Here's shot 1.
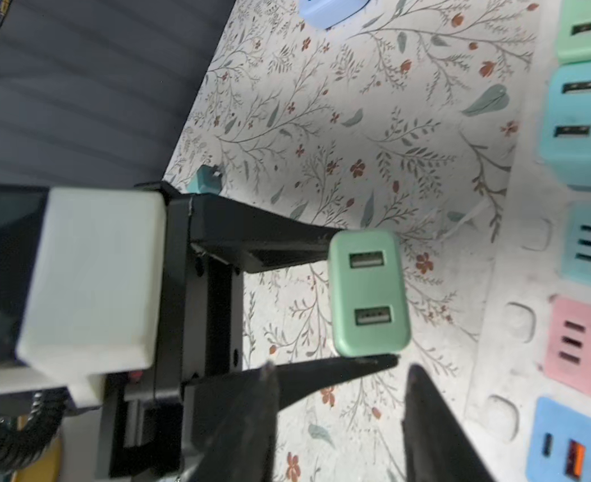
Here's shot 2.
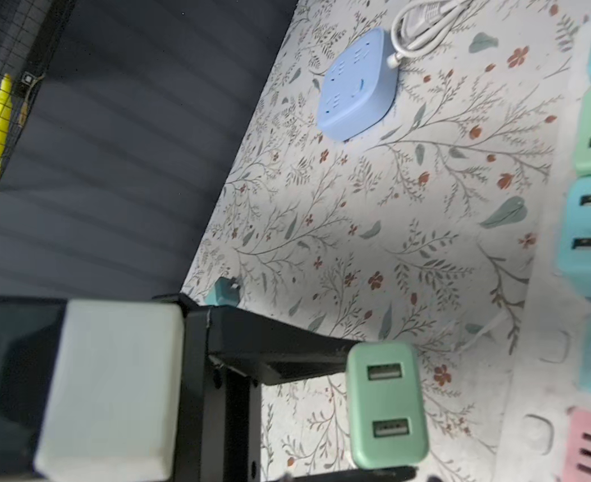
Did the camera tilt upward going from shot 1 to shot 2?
Yes
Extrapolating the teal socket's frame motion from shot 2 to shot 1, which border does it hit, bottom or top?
Top
